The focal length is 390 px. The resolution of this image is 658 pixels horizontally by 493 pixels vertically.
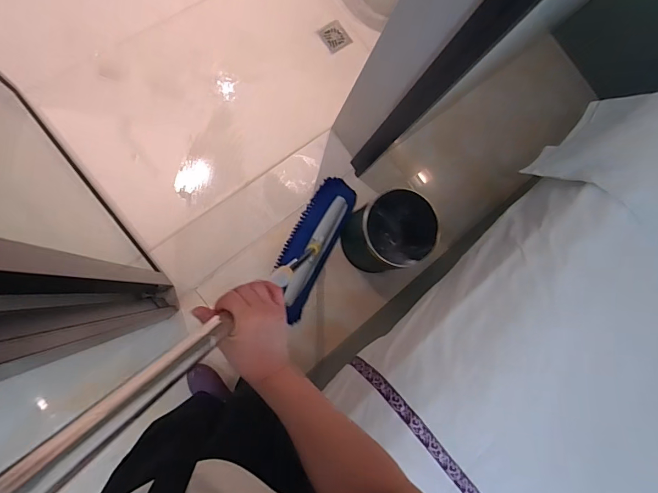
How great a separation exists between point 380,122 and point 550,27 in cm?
78.8

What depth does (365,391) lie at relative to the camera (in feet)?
2.598

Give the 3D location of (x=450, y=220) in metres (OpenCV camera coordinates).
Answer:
(0.459, -0.096, 1.456)

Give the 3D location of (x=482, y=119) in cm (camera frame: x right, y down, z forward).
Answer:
(57.7, -47.7, 145.2)

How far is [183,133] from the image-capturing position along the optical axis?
124.3cm

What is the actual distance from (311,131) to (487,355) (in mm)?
875

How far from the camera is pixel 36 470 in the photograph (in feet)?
0.607

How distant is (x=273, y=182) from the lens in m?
1.265

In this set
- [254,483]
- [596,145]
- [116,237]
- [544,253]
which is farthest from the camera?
[116,237]

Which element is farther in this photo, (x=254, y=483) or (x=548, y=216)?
(x=548, y=216)

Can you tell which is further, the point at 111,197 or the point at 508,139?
the point at 508,139

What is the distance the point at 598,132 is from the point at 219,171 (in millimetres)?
1103

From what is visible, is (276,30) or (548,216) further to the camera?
(276,30)

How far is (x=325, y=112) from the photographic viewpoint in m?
1.304

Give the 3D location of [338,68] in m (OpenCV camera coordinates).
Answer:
(0.032, -0.620, 1.349)

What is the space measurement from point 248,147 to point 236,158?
53 mm

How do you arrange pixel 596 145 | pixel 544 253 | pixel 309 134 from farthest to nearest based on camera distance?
pixel 309 134 > pixel 596 145 > pixel 544 253

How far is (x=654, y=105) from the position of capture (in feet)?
3.111

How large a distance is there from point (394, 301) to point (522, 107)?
801 mm

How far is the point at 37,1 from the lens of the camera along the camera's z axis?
3.904ft

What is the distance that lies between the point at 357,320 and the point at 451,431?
1.825ft

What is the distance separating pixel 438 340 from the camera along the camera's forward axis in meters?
0.815

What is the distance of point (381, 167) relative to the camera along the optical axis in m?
1.298
